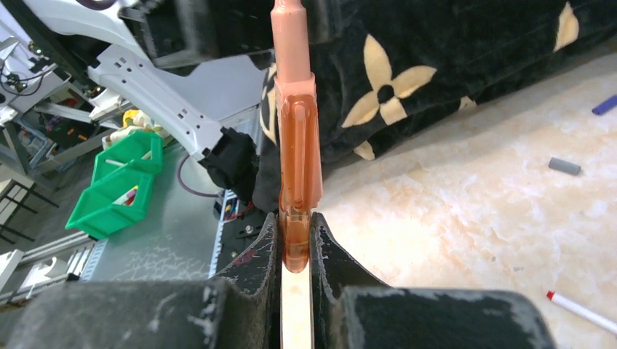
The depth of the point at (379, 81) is 44.2cm.
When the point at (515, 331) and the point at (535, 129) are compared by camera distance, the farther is the point at (535, 129).
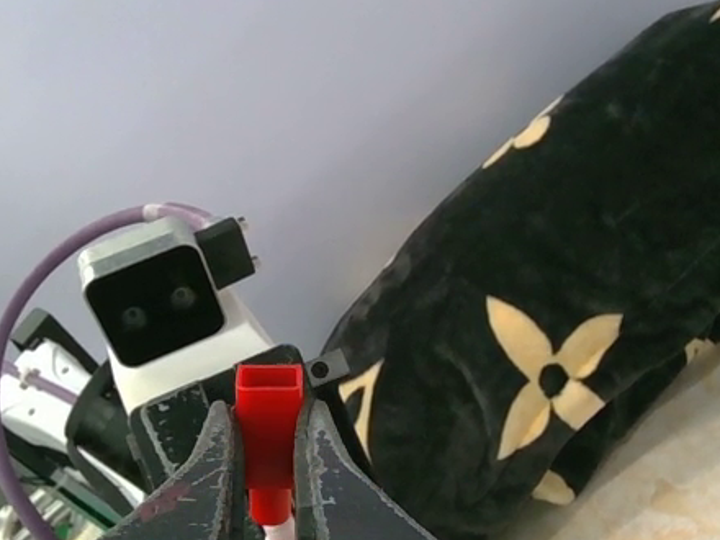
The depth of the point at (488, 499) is 59.1cm.
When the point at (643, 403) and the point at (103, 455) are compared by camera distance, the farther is the point at (643, 403).
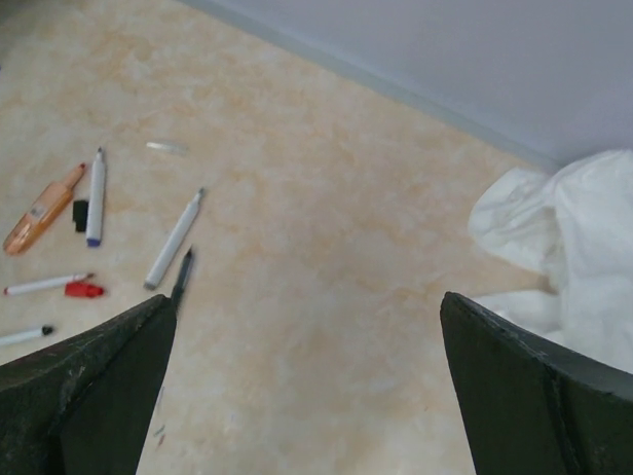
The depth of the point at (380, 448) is 36.0cm.
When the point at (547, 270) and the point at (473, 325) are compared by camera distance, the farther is the point at (547, 270).
